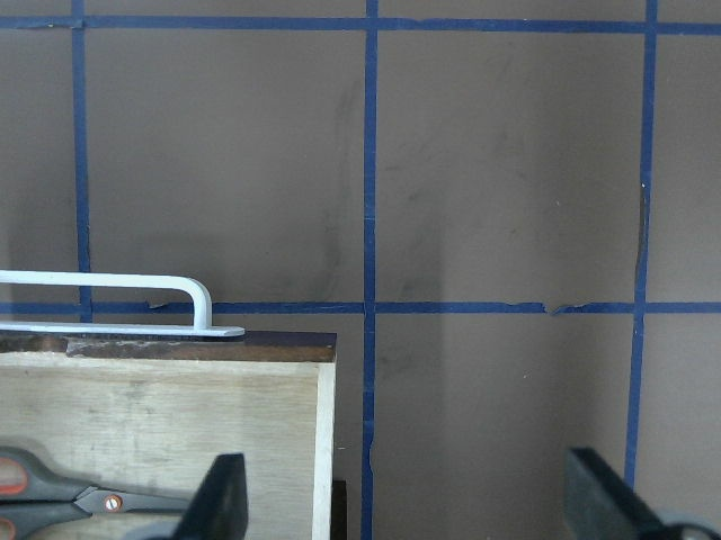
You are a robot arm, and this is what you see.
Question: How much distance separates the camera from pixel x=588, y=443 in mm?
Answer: 474 millimeters.

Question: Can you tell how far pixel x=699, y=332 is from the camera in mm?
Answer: 468 millimeters.

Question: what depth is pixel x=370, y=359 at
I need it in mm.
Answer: 462 millimeters.

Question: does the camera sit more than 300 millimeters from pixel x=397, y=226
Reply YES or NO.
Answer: YES.

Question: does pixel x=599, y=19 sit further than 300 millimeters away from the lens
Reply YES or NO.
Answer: YES.

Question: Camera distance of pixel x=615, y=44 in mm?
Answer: 443 millimeters.

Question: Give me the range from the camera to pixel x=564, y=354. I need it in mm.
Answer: 466 millimeters.

